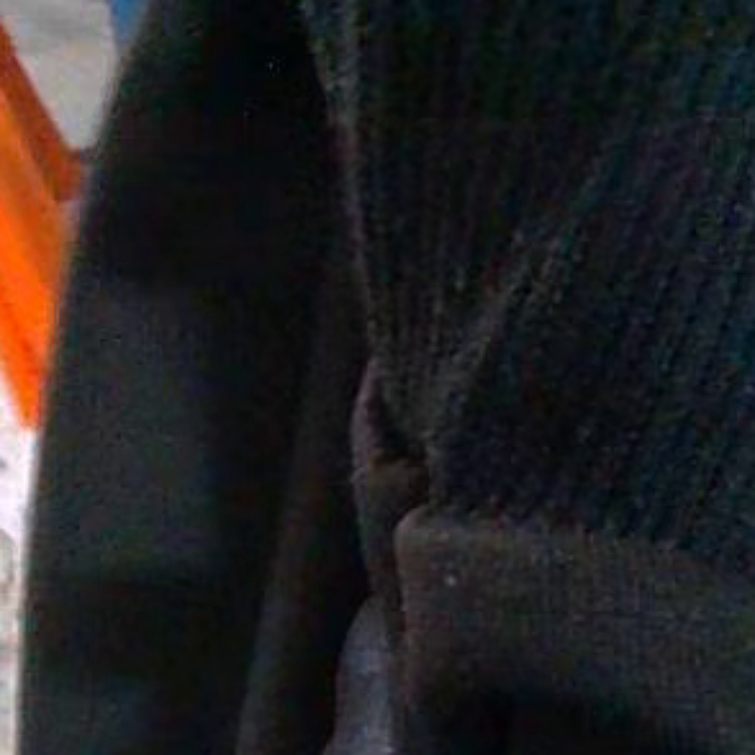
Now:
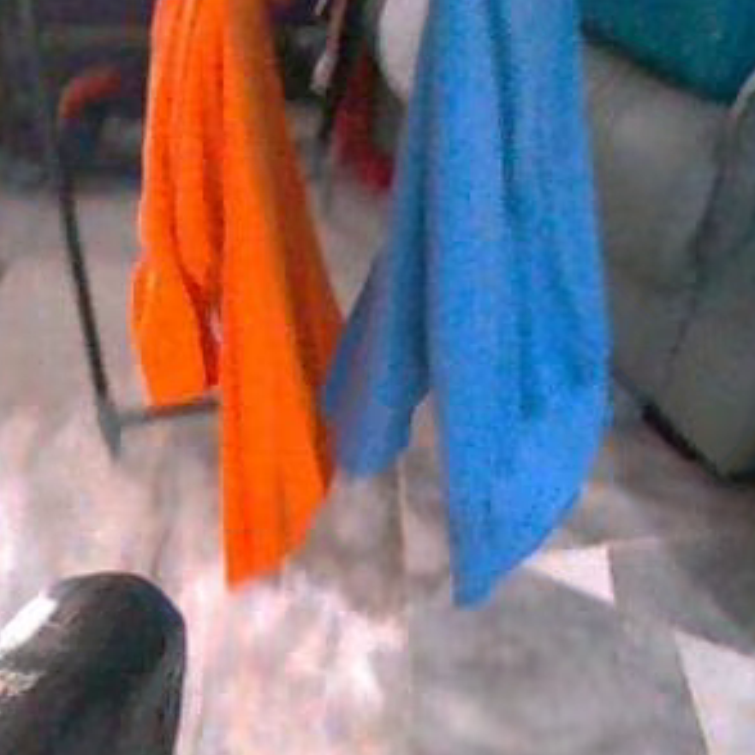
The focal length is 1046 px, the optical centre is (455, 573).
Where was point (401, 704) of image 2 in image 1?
hidden
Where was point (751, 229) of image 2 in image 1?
out of view
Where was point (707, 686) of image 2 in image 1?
hidden
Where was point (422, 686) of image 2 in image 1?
hidden
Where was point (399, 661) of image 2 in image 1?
hidden
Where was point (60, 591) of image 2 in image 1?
on the gripper
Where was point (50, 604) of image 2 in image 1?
on the gripper
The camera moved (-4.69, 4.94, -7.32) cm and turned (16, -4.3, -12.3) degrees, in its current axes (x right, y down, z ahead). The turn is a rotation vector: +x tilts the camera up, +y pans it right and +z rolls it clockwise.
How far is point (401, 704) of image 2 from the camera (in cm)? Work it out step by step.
Match in image 1: hidden, so can't triangulate
Depth by eye: about 99.7 cm
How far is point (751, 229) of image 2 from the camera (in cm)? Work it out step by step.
Match in image 1: out of view, so can't triangulate
Depth by eye: about 110.7 cm
